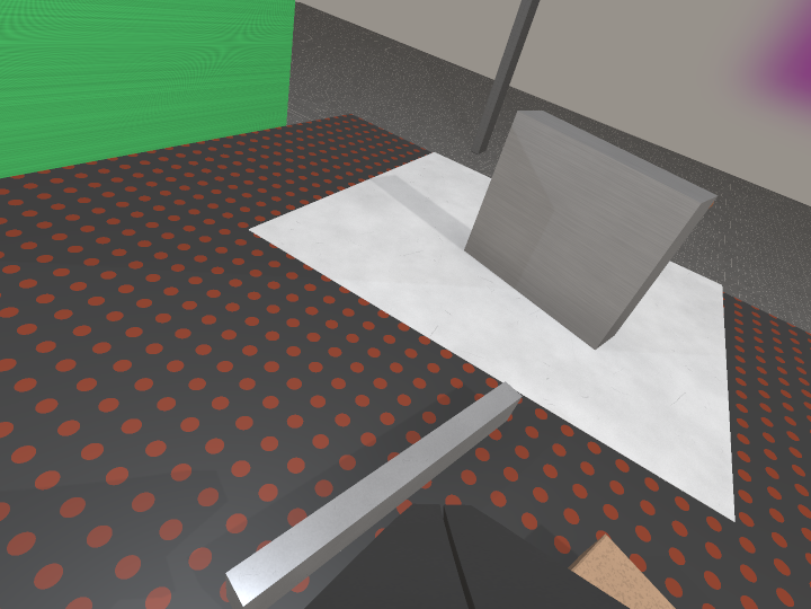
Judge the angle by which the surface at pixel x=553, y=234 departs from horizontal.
90°.
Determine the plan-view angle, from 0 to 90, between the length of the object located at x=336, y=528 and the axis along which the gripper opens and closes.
43°.
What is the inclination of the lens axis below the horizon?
38°.
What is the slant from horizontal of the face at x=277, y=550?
0°.
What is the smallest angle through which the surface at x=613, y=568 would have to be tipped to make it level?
0°.
